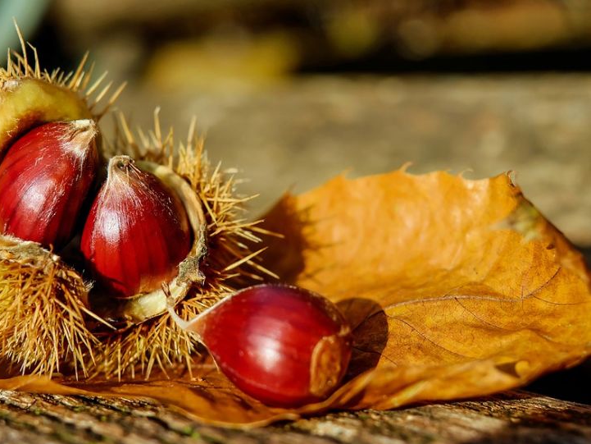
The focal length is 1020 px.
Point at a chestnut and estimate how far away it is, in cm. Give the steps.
Pixel: (276, 343)
Edge pixels: (170, 312), (348, 363)
Span in the image = sqrt((348 - 170)^2 + (363 - 312)^2) = 185 px
Physical span: about 3.5 cm
Depth = focal length * physical span / span in the image = 1020 * 3.5 / 185 = 19.3 cm
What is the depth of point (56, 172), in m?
0.212
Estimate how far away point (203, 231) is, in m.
0.227
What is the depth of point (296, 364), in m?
0.189
